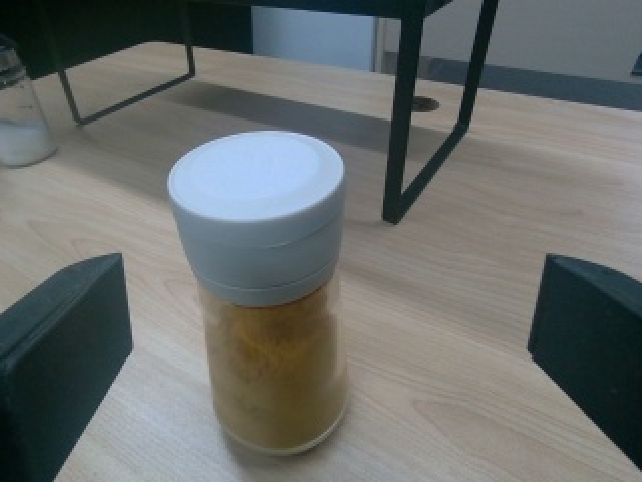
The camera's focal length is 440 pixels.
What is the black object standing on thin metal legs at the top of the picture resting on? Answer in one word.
Table
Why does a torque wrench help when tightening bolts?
It lets you tighten a bolt to a set torque, so it is neither too loose nor overtightened.
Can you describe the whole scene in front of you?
A clear jar with a white lid stands on a light wood-grain surface, holding a yellowish-brown powder, with dark gripper fingers open on either side. Behind it is a black raised stand with thin frame legs. Part of another clear container with something white inside is visible at the left edge.
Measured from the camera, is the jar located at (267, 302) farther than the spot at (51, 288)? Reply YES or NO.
YES
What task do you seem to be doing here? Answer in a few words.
Picking up a spice jar.
